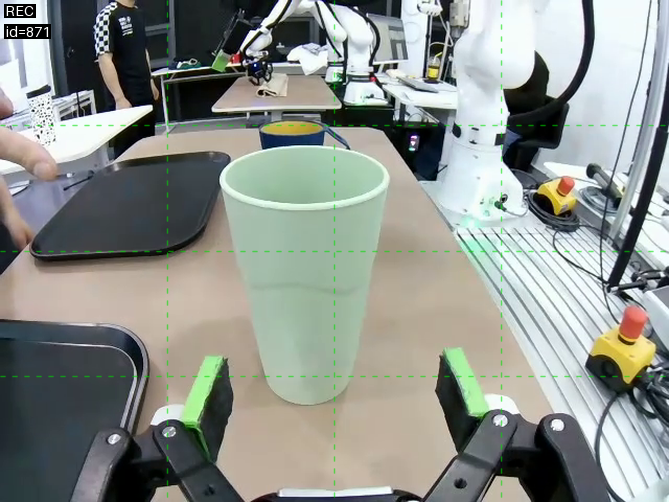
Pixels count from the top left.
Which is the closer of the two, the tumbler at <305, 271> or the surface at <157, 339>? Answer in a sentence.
Between the surface at <157, 339> and the tumbler at <305, 271>, the nearer to the camera turns out to be the tumbler at <305, 271>.
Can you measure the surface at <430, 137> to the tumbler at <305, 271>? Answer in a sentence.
The tumbler at <305, 271> lies at a distance from the surface at <430, 137> of about 252 cm.
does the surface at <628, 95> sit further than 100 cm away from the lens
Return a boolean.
True
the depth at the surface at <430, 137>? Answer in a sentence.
The camera is separated from the surface at <430, 137> by 246 cm.
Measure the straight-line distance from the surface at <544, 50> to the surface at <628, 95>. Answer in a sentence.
The straight-line distance between the surface at <544, 50> and the surface at <628, 95> is 121 cm.
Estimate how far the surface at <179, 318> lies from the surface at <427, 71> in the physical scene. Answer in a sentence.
The straight-line distance between the surface at <427, 71> and the surface at <179, 318> is 337 cm.
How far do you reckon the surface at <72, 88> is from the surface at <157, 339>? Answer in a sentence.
The surface at <72, 88> and the surface at <157, 339> sit about 511 cm from each other.
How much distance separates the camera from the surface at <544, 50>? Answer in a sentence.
The surface at <544, 50> has a depth from the camera of 283 cm.
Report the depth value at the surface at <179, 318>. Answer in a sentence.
The camera is separated from the surface at <179, 318> by 32 cm.
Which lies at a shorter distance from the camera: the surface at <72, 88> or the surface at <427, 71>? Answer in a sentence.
Out of the surface at <72, 88> and the surface at <427, 71>, closest to the camera is the surface at <427, 71>.
